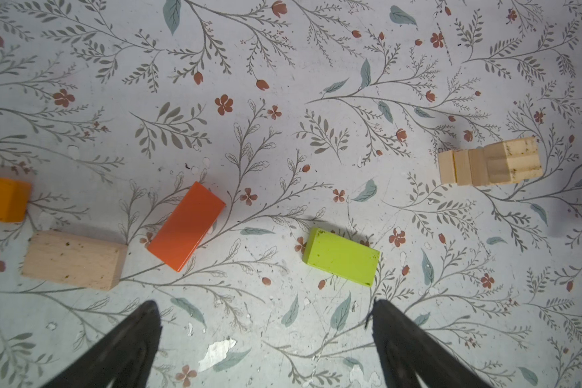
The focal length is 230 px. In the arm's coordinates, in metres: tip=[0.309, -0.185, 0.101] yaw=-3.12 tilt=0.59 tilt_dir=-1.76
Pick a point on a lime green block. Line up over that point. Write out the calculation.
Lime green block: at (342, 257)
Where the gripper would land: (251, 262)
Gap right in the picture: about 0.075 m
Gap up in the picture: about 0.003 m
Picture right, in the arm's axes = (cos(yaw), sin(yaw)) = (cos(-3.12), sin(-3.12)) = (-1.000, -0.022)
Picture up, in the arm's axes = (-sin(yaw), cos(yaw)) = (0.022, -1.000)
Move = gap right * picture right + gap up * picture up = 0.075 * (-1.000, -0.022) + 0.003 * (0.022, -1.000) = (-0.075, -0.005) m
Goal = tip + move = (0.309, -0.185) + (-0.075, -0.005) = (0.234, -0.190) m
Length of the move = sqrt((-0.075)^2 + (-0.005)^2) = 0.075 m
Lined up to begin with (within 0.02 m)? 0.075 >= 0.02, so no
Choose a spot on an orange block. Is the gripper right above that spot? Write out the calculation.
Orange block: at (192, 218)
Where the gripper would land: (251, 262)
Gap right in the picture: about -0.046 m
Gap up in the picture: about 0.036 m
Picture right, in the arm's axes = (cos(yaw), sin(yaw)) = (cos(-3.12), sin(-3.12)) = (-1.000, -0.022)
Picture up, in the arm's axes = (-sin(yaw), cos(yaw)) = (0.022, -1.000)
Move = gap right * picture right + gap up * picture up = -0.046 * (-1.000, -0.022) + 0.036 * (0.022, -1.000) = (0.047, -0.035) m
Goal = tip + move = (0.309, -0.185) + (0.047, -0.035) = (0.356, -0.220) m
Length of the move = sqrt(0.047^2 + (-0.035)^2) = 0.059 m
Lined up (within 0.02 m)? 0.059 >= 0.02, so no
